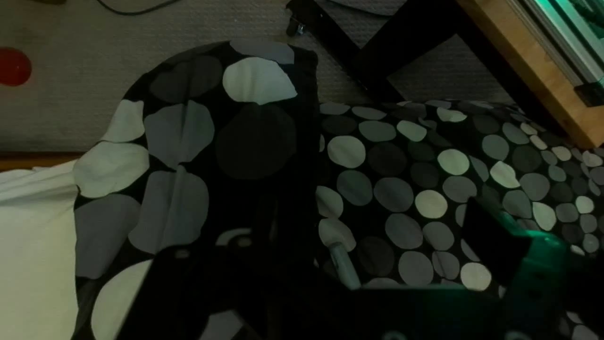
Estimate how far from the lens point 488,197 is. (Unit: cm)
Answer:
48.2
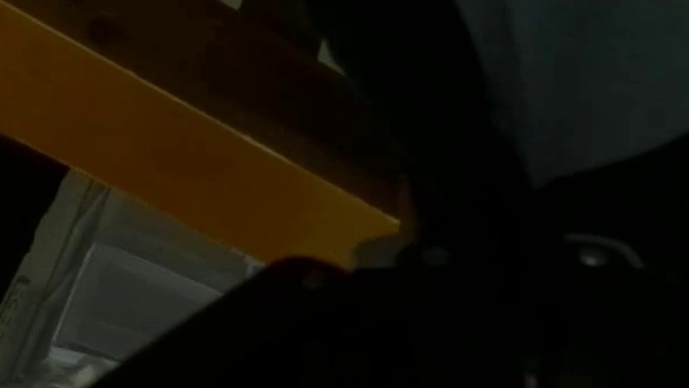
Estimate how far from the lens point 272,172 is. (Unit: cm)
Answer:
27.6
